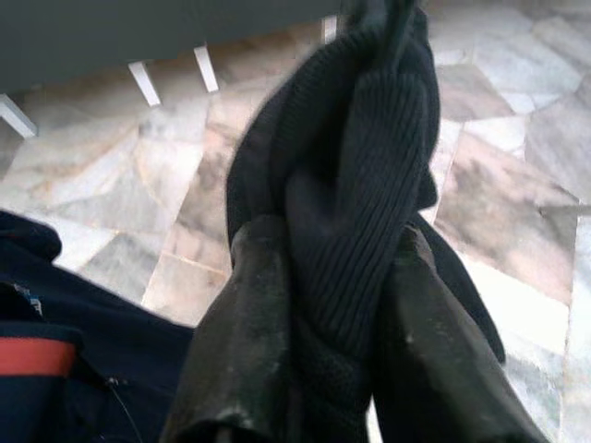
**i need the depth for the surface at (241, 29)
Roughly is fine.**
944 millimetres

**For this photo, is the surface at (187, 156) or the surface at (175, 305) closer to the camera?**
the surface at (175, 305)

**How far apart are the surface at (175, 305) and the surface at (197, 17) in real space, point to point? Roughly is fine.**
690 millimetres

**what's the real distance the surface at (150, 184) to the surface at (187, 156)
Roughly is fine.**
132 millimetres

